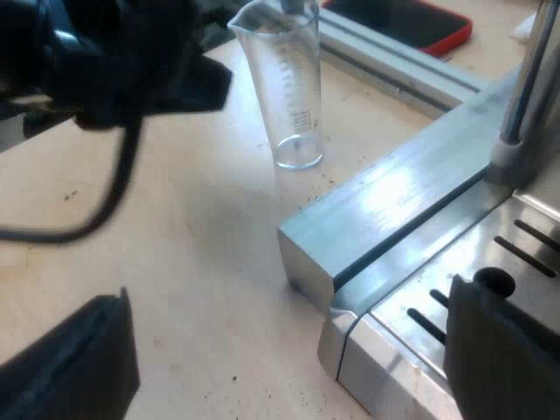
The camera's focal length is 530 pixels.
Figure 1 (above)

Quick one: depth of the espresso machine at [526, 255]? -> 26.1 cm
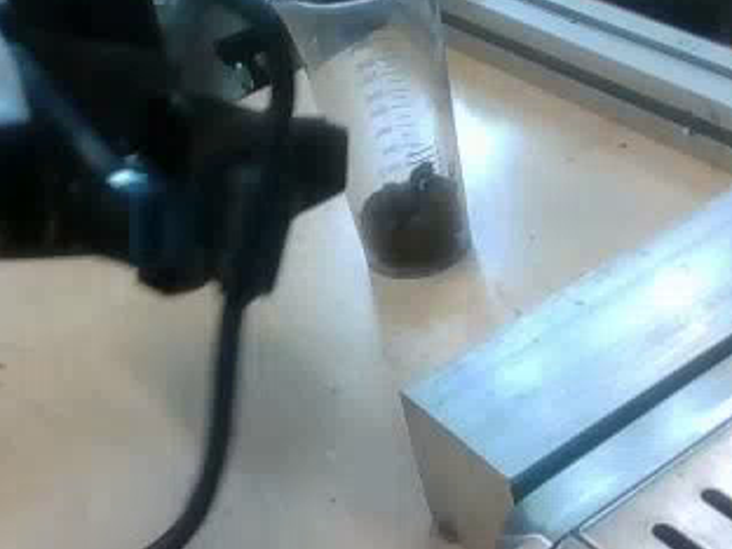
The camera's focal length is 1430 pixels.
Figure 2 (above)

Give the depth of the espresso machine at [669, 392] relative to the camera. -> 37.7 cm
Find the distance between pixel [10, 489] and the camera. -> 47.5 cm
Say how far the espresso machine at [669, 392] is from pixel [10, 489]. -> 22.5 cm
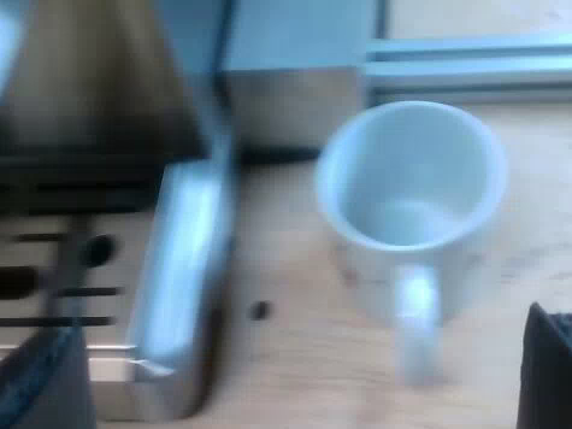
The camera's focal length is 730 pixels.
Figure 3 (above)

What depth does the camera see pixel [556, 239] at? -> 40.6 cm
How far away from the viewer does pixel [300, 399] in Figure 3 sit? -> 38.5 cm
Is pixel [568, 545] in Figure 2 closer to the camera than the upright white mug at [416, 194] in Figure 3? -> yep
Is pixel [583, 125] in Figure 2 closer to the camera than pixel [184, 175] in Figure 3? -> nope
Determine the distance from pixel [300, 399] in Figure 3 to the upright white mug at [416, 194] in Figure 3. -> 12.7 cm
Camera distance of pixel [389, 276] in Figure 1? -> 26.6 cm
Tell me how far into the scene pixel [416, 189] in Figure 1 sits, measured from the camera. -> 30.7 cm
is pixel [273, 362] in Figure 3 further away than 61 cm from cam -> nope
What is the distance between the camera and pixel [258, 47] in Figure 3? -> 40.7 cm
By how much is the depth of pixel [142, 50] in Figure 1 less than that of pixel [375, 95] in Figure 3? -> 24.0 cm
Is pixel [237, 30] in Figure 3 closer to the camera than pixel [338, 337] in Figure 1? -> nope
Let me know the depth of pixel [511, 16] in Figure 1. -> 50.8 cm
